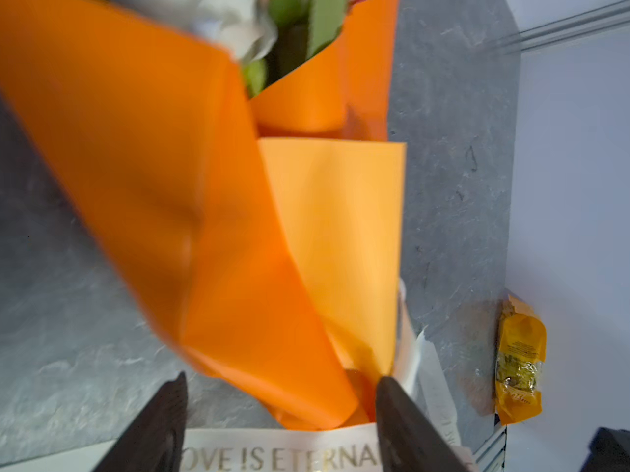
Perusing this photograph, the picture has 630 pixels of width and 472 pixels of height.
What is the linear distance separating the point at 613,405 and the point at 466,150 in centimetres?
50.6

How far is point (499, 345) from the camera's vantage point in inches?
24.98

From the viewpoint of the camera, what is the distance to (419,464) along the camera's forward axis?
72 mm

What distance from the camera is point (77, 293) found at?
0.132 meters

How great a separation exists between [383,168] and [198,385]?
14.7cm

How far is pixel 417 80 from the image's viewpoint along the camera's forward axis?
35.7cm

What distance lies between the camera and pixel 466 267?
0.505 m

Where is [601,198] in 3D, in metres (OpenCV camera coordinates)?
(0.509, -0.067, 0.665)

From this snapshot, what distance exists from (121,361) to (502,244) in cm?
64.9

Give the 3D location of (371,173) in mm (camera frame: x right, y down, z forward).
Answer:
(26, -29, 162)

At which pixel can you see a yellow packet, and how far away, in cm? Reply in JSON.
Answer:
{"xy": [521, 364], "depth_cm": 60.7}

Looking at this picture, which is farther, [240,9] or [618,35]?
[618,35]

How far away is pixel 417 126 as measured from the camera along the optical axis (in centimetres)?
36.3

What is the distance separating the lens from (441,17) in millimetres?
394

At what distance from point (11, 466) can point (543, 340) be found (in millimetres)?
685

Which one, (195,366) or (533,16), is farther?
(533,16)

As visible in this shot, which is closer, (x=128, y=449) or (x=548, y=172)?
(x=128, y=449)

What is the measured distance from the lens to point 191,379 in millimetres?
179
